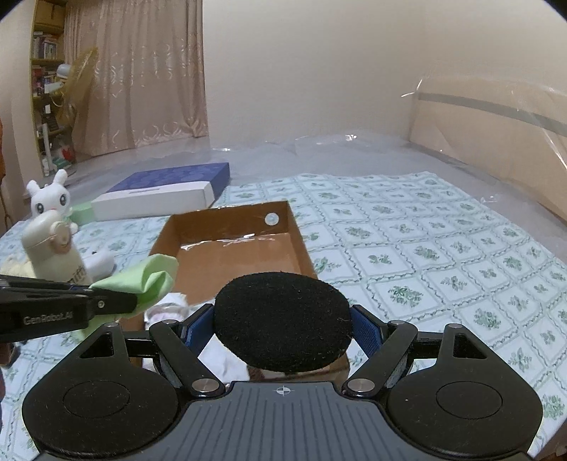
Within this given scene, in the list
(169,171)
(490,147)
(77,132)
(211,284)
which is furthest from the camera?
(77,132)

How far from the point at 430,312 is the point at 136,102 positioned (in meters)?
2.303

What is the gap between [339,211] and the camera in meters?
0.560

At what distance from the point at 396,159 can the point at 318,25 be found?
2.861 feet

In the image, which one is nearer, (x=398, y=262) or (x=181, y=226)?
(x=398, y=262)

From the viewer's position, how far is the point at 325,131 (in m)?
1.382

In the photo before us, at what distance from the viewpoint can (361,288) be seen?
358mm

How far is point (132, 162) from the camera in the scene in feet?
4.100

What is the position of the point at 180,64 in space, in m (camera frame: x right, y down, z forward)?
(-0.786, -1.413, 1.621)

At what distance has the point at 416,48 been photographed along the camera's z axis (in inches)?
45.10

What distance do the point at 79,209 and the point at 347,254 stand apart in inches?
27.81

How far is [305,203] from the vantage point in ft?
1.953

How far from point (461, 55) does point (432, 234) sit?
4.116ft

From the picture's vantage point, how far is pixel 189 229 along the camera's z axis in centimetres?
46.2

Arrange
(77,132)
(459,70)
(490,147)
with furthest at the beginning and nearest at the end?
(77,132) → (459,70) → (490,147)

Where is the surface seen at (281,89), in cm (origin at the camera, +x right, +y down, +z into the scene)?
(0.0, -82.2, 123.4)

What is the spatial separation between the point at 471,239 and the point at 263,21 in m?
1.376

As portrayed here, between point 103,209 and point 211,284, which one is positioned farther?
point 103,209

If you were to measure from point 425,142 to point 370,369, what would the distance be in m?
1.638

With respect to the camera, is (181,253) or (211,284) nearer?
(211,284)

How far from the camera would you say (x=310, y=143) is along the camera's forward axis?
48.85 inches

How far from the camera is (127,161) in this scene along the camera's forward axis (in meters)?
1.336

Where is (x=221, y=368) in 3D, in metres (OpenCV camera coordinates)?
(-0.053, 0.109, 0.215)
